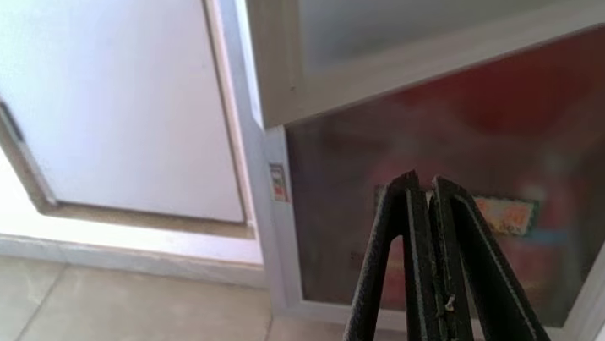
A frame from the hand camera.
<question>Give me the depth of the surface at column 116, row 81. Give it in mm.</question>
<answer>approx. 1189 mm</answer>
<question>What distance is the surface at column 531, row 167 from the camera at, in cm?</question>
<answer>approx. 82.9 cm</answer>
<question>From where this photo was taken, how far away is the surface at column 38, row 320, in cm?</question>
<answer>approx. 146.4 cm</answer>
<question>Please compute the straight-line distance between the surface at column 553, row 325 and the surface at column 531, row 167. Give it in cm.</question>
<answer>approx. 43.8 cm</answer>
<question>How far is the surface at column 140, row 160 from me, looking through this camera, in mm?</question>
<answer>approx. 1329 mm</answer>
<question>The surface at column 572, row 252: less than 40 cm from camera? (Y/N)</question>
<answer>N</answer>
